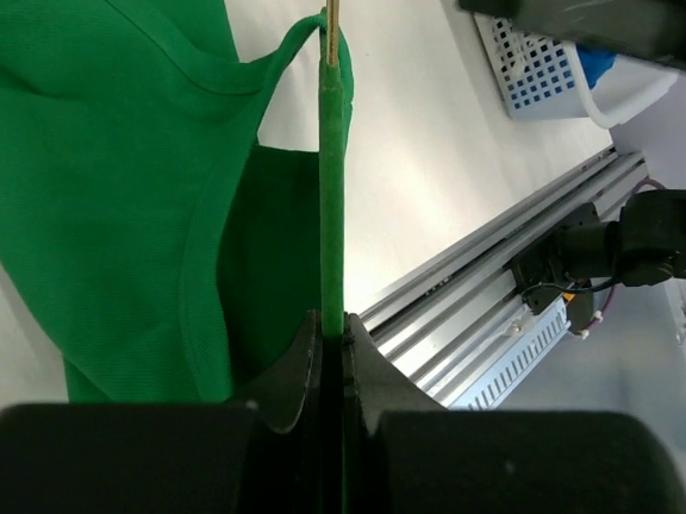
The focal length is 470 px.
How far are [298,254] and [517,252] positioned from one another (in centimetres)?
30.1

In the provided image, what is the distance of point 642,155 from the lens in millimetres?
726

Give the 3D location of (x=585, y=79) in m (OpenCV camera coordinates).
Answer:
(0.223, -0.164, 0.425)

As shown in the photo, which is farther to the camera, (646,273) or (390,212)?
(646,273)

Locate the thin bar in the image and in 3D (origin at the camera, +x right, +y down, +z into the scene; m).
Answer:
[332,242], at (-0.003, -0.004, 0.114)

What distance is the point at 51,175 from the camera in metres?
0.243

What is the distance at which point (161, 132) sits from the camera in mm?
276

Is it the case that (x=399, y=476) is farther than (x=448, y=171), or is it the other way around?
(x=448, y=171)

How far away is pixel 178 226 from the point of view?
275 millimetres

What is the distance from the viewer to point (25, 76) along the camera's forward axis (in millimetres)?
241

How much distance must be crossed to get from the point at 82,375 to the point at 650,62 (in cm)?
30.3

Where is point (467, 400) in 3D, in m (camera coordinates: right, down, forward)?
(0.117, 0.135, 0.435)

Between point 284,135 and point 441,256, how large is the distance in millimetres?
187

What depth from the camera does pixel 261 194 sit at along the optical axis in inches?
11.78

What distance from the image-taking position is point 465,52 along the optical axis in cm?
48.6

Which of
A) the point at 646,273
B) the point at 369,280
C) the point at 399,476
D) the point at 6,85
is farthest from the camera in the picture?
the point at 646,273

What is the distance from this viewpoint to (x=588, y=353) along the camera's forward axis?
1.874ft

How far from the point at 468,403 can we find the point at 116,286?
32.6 centimetres
